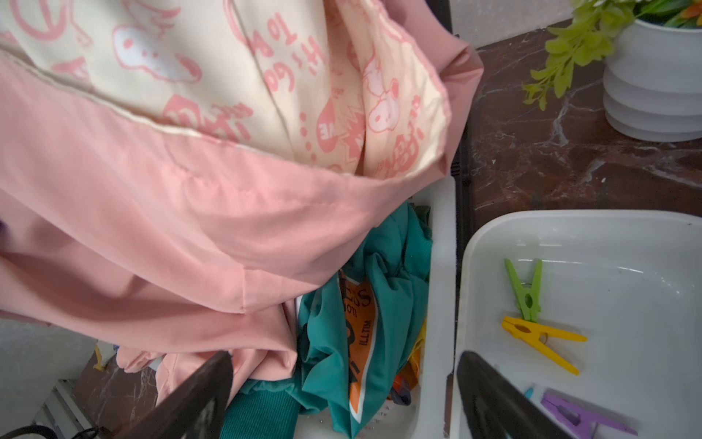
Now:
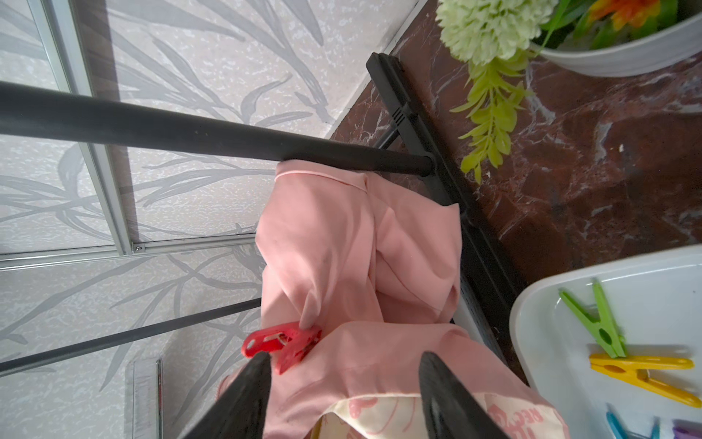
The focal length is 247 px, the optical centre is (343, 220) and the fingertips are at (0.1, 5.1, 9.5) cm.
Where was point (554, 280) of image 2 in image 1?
[514, 215]
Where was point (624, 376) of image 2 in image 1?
[527, 336]
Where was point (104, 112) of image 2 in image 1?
out of view
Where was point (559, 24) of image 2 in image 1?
[656, 8]
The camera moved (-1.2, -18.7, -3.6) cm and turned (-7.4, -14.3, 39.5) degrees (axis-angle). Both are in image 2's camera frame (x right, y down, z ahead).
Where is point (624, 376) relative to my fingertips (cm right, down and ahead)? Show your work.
Same point in image 1: (527, 336)
Lens distortion: small
Without the rotation = (527, 336) rotated by (7.4, 14.3, -39.5) degrees = (673, 126)
Disparity in y = 126 - 376 = -250 px
Pixels from centre = 126 - 220 = -94 px
Depth = (focal length * move down - pixels from centre * move ahead) / disparity = (247 * (-18.7) - (-94) * (-3.6)) / (-250) = (-4618.9 - 338.4) / (-250) = -4957.3 / (-250) = 19.8 cm
Right of the camera ≈ 22.6 cm
Down from the camera ≈ 11.7 cm
From the fingertips = (right, down, depth) - fingertips = (22.6, 11.7, 19.8) - (0.1, 5.1, 9.5) = (22.5, 6.6, 10.3) cm
Between the fingers? no
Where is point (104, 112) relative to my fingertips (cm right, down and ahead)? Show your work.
Same point in image 1: out of view, so can't triangulate
Estimated depth ≈ 12.5 cm
Right of the camera ≈ -12.1 cm
Down from the camera ≈ -5.1 cm
From the fingertips = (right, down, depth) - fingertips = (-12.1, -5.1, 12.5) - (0.1, 5.1, 9.5) = (-12.2, -10.2, 3.0) cm
Between the fingers? no
